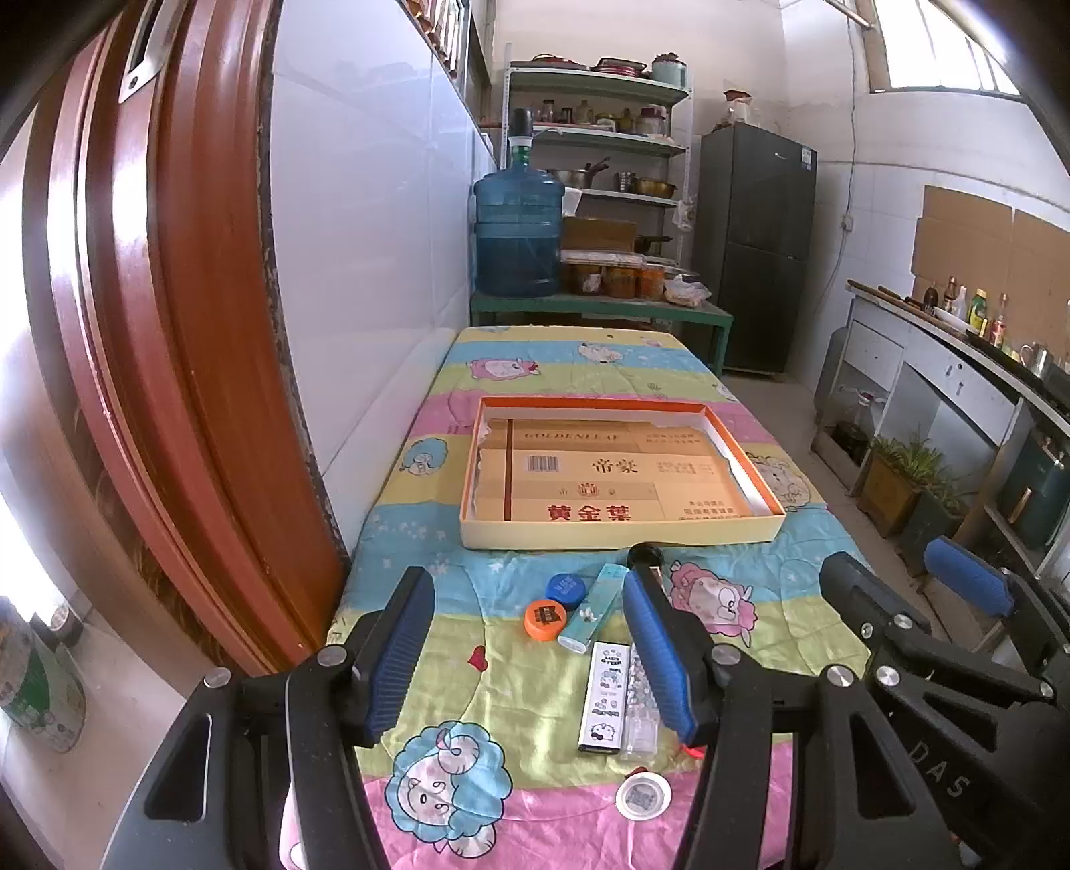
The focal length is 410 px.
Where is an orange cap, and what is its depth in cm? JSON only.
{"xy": [544, 618], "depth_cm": 27.4}
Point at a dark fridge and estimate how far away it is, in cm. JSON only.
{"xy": [756, 177], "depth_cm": 148.4}
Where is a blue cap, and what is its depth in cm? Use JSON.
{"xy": [566, 590], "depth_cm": 29.5}
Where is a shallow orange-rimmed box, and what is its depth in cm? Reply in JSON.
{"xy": [510, 533], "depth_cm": 32.5}
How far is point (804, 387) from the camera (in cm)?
208.7
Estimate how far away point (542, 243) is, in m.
1.08
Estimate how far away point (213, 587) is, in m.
0.21
